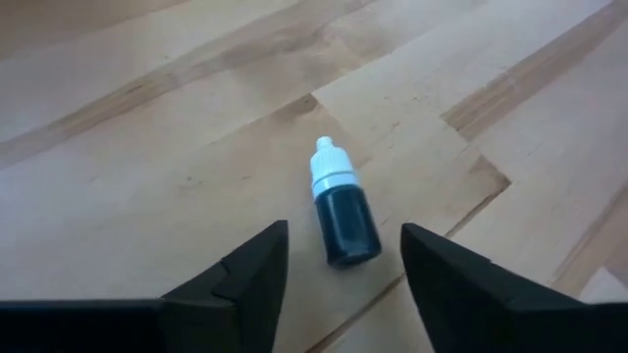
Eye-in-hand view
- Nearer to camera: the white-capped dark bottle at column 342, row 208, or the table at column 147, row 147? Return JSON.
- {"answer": "white-capped dark bottle"}
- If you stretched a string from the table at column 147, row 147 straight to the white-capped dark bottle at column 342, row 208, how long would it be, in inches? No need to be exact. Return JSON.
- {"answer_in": 3}
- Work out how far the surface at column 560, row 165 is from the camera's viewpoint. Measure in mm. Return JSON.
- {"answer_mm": 143}
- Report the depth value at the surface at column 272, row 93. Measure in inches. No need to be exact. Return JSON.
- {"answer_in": 6}
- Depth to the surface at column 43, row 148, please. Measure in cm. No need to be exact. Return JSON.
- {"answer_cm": 12}
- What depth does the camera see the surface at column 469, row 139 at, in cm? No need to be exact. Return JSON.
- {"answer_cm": 14}
